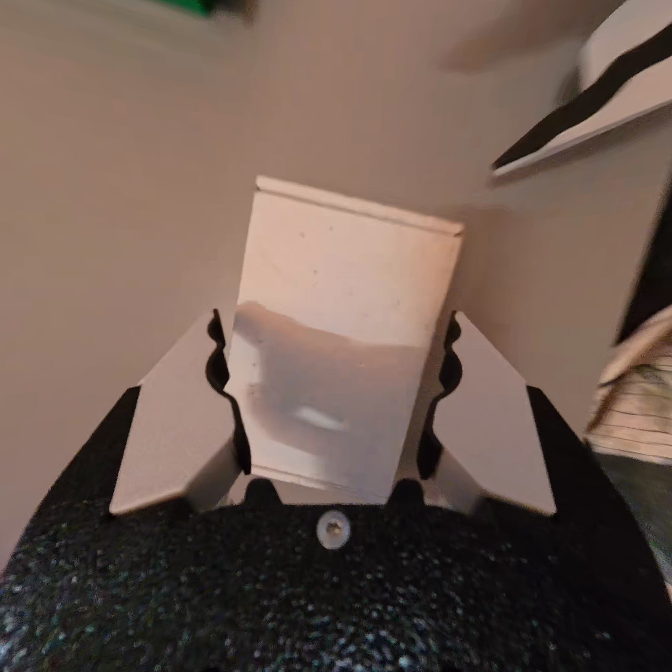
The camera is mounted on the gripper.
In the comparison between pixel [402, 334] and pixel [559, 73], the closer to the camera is pixel [402, 334].
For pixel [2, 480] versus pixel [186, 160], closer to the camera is pixel [186, 160].
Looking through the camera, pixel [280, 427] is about sixteen centimetres away.
